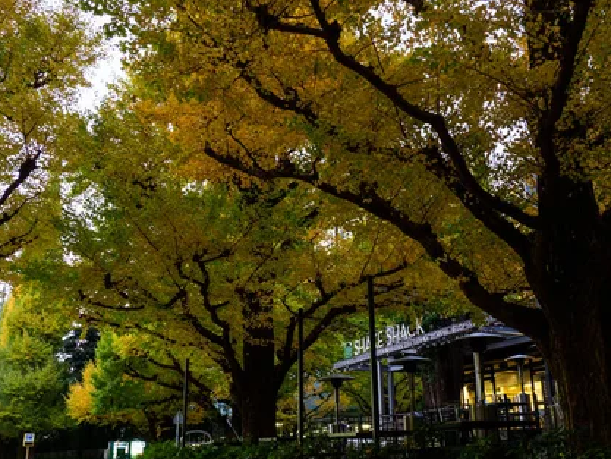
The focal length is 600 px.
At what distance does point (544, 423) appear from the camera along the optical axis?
15511 mm

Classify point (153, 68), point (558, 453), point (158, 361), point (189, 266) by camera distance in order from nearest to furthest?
1. point (558, 453)
2. point (153, 68)
3. point (189, 266)
4. point (158, 361)

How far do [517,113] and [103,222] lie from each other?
8.90 meters

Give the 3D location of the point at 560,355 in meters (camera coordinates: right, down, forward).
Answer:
(3.09, 1.53, 7.05)

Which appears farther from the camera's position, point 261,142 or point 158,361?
point 158,361

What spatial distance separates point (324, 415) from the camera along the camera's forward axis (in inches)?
1338

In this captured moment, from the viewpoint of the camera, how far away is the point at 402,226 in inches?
322

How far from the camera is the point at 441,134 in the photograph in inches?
263

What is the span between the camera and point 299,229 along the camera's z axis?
12537 mm

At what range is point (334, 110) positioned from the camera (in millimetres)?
7819

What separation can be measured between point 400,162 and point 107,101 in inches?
353

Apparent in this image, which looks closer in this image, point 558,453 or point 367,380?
point 558,453

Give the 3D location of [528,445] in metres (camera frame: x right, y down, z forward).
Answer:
(2.57, 2.49, 6.70)

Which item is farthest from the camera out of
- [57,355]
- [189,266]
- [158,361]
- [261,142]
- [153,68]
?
[57,355]

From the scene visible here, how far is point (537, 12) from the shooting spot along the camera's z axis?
24.4 feet

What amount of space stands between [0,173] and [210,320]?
547 centimetres

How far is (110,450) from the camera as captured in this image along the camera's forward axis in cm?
3381

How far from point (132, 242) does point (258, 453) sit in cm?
491

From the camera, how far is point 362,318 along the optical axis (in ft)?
72.5

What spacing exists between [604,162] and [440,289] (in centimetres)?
514

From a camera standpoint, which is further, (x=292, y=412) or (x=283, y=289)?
(x=292, y=412)

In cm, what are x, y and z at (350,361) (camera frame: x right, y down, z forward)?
(175, 506, 2282)

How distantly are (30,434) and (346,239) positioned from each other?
87.6ft
